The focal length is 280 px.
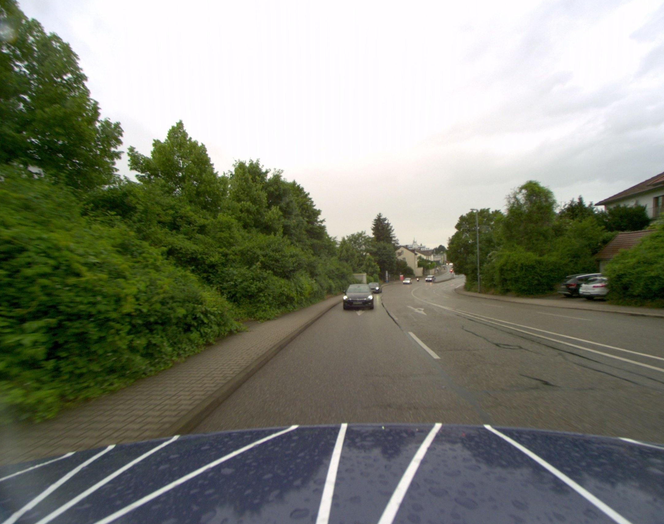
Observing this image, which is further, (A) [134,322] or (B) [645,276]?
(B) [645,276]

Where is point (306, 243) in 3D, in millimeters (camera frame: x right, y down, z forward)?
(-2852, -1956, 32133)

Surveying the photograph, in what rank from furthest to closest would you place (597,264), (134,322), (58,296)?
(597,264) > (134,322) > (58,296)

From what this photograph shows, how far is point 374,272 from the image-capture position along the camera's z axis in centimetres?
6616

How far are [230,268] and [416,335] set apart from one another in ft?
28.6

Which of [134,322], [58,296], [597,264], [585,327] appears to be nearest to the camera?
[58,296]

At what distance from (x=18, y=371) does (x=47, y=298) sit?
984mm

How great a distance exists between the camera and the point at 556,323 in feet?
33.6

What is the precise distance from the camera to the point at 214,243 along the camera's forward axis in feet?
44.3

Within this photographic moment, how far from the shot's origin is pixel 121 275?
4678mm

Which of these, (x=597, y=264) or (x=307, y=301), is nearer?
(x=307, y=301)

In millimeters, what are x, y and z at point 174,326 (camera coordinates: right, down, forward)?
(-2950, 1216, 5294)

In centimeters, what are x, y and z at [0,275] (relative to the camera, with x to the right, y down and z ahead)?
(-393, 17, 350)

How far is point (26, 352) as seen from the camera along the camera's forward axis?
3013 mm

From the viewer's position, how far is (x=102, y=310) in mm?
4003

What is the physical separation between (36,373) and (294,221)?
24532 mm

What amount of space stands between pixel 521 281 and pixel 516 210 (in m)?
7.68

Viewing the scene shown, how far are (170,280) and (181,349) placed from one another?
4.74 ft

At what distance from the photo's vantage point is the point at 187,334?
6586mm

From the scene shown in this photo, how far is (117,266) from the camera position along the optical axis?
509 centimetres

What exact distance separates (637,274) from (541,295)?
10434 millimetres

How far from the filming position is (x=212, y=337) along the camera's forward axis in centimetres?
697
